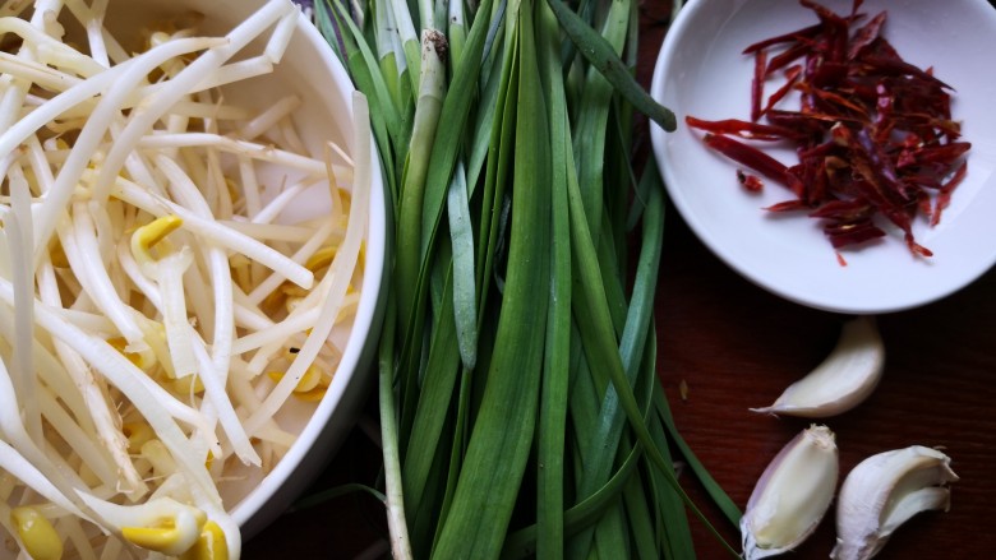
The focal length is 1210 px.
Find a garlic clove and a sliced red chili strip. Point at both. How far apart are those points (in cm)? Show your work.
Garlic clove: pixel (838, 375), depth ≈ 26.3 cm
Sliced red chili strip: pixel (742, 129), depth ≈ 27.6 cm
Gap in the image plane ≈ 5.8 cm
Depth gap = 27.6 - 26.3 = 1.3 cm
Total distance = √(gap in the image plane² + depth gap²) = √(5.8² + 1.3²) = 5.9 cm
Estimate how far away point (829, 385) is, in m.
0.262
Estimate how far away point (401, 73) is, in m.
0.249
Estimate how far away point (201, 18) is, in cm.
25.3
